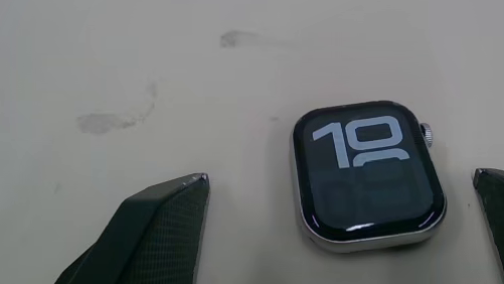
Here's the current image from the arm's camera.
Question: Is the breadth of the watch smaller than 2 cm? Yes or no?
Answer: no

Question: So how far away from us is the watch in this picture? In cm, please. Digits only.
Answer: 8.9

